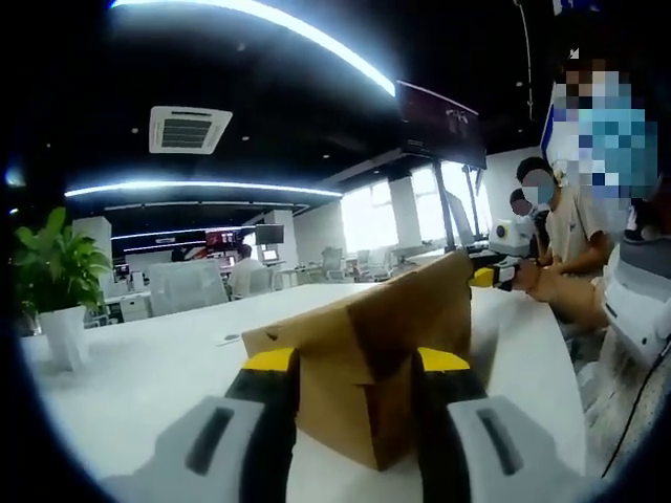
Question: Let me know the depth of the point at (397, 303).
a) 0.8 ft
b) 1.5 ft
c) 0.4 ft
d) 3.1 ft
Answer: c

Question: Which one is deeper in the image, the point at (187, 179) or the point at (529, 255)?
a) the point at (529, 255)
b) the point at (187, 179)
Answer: b

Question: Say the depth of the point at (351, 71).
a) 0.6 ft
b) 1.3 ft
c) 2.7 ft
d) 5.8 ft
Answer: d

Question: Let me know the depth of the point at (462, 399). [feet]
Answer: 0.2 ft.

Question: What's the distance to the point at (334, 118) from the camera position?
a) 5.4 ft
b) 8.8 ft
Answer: b

